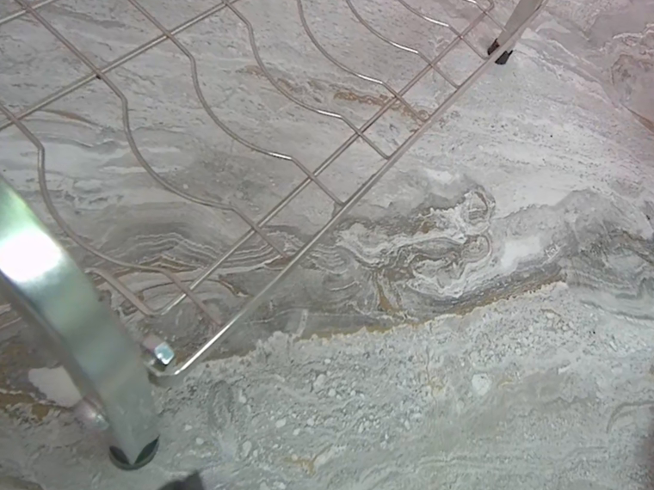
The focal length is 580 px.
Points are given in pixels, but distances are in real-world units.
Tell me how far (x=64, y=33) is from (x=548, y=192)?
11.06 inches

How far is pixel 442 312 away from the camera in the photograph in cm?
30.9

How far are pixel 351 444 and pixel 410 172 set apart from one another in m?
0.143

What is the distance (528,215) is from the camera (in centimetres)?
34.9

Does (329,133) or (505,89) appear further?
(505,89)

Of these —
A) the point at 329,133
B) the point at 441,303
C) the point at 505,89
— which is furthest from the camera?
the point at 505,89

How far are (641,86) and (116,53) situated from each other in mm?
380

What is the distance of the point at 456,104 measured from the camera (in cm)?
37.1

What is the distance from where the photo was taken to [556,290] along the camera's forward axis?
1.089 feet

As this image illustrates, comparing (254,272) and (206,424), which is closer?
(206,424)

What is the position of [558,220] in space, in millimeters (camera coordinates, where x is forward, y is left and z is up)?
(353, -150, 14)

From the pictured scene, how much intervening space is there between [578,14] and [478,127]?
0.181 metres

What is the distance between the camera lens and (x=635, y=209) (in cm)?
37.3

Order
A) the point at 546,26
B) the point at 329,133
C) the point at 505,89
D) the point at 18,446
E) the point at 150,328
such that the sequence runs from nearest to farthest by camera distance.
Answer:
the point at 18,446, the point at 150,328, the point at 329,133, the point at 505,89, the point at 546,26

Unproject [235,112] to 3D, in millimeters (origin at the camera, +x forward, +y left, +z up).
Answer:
(329, 45, 68)

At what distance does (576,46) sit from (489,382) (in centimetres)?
28.0

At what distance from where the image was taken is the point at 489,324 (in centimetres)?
31.3

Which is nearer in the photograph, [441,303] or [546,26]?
[441,303]

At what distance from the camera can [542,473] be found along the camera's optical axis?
0.287 meters

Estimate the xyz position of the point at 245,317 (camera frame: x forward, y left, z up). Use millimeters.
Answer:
(286, 32, -29)

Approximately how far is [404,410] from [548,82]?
254mm

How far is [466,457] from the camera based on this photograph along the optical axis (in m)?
0.283

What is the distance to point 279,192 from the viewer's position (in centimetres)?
31.6
